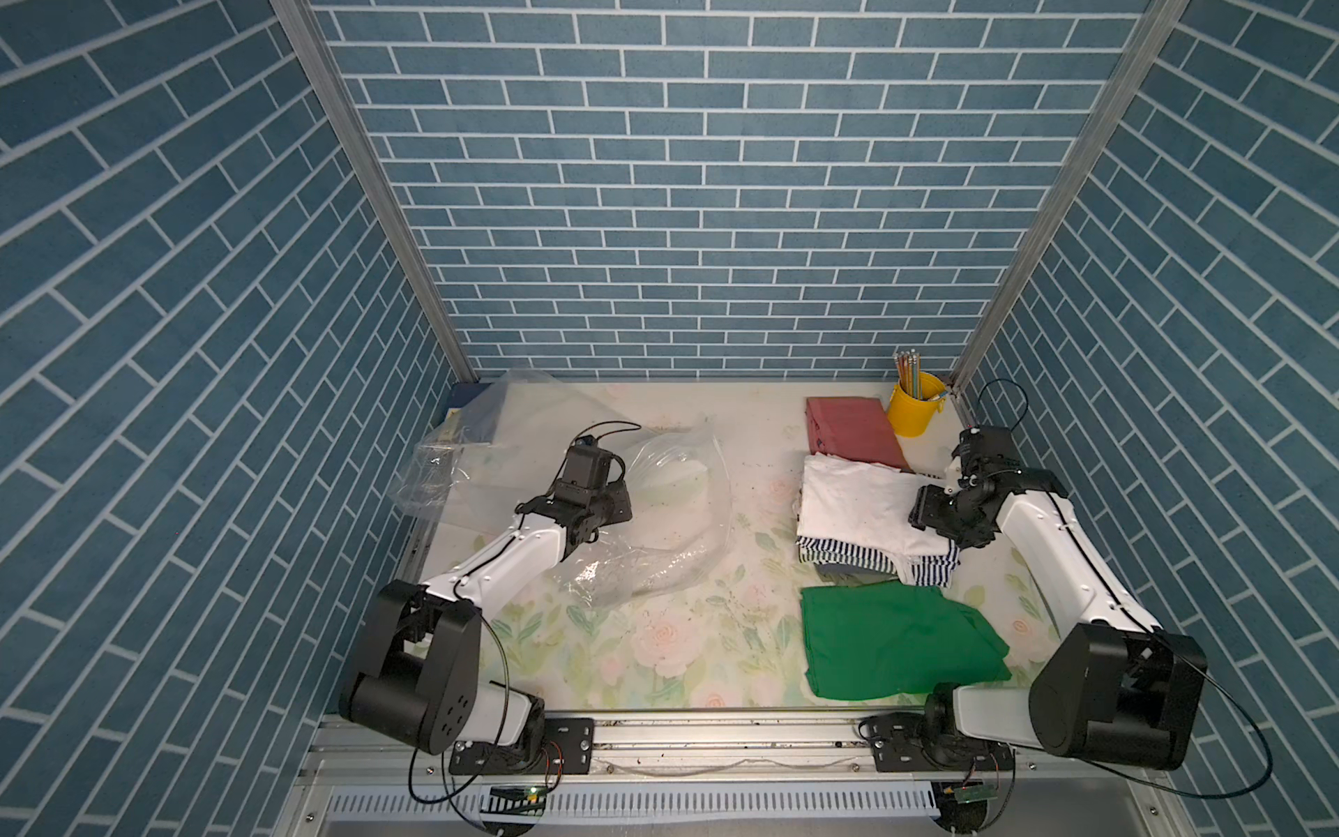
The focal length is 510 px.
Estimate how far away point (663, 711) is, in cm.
79.5
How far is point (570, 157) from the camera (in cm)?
86.6
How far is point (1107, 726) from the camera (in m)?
0.43
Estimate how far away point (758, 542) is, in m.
0.97
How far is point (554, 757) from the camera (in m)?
0.73
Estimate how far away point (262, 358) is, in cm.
66.4
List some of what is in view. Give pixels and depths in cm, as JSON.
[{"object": "red folded garment", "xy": [860, 428], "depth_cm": 113.1}, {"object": "bright green garment", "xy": [868, 639], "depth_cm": 84.9}, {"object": "aluminium rail frame", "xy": [703, 775], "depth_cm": 73.2}, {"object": "dark blue book", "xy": [474, 409], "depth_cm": 115.3}, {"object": "coloured pencils bundle", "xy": [908, 362], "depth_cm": 104.3}, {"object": "yellow pencil cup", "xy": [910, 418], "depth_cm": 112.7}]
